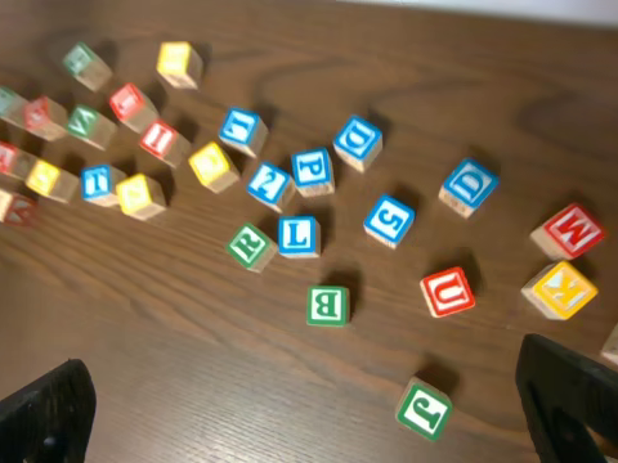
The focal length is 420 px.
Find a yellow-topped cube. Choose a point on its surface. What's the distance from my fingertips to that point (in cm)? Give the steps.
Where the fingertips would meet: at (289, 382), depth ≈ 9.5 cm
Yellow-topped cube: at (210, 162), depth ≈ 37.2 cm
Ahead = object depth - fingertip depth = 37.2 - 9.5 = 27.7 cm
Right of the fingertips ≈ -7.1 cm
Down from the fingertips ≈ -9.4 cm
Straight-line distance = sqrt(ahead^2 + right^2 + down^2) = sqrt(27.7^2 + (-7.1)^2 + (-9.4)^2) = 30.1 cm
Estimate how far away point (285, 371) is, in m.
0.35
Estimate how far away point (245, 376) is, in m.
0.36
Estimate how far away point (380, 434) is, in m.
0.33
